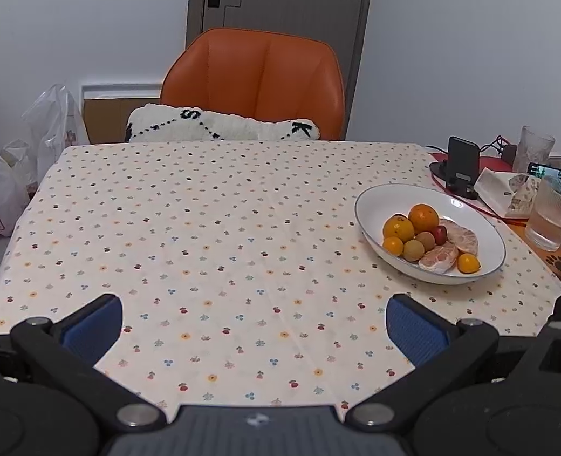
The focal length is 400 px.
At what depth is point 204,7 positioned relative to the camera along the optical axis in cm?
159.6

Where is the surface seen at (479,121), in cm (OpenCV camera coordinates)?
(68.6, -35.2, 122.4)

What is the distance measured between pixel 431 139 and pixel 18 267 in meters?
1.479

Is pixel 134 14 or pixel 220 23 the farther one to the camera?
pixel 220 23

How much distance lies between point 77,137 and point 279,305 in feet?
5.122

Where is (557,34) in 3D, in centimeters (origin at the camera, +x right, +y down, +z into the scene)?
(80.0, -52.7, 84.0)

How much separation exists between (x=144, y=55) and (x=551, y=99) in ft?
5.400

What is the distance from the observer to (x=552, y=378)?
0.206 feet

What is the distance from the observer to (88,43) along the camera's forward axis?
1532mm

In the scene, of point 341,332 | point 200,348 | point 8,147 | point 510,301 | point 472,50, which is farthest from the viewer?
point 8,147

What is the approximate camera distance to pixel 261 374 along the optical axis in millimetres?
321

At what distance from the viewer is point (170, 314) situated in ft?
1.181

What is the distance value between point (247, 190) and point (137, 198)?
0.158 metres

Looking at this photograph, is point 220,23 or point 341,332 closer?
point 341,332

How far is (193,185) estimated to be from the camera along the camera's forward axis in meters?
0.567

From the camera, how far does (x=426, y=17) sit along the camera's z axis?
139.4cm

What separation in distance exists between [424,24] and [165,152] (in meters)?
1.309

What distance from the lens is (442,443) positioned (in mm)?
52

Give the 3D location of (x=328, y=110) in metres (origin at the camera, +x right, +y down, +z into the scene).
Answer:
(0.118, -0.279, 0.931)

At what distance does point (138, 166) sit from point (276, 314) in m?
0.350

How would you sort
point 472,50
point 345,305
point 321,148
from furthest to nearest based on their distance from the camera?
point 472,50 → point 321,148 → point 345,305

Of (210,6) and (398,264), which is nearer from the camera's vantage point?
(398,264)

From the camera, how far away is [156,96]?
5.588 ft
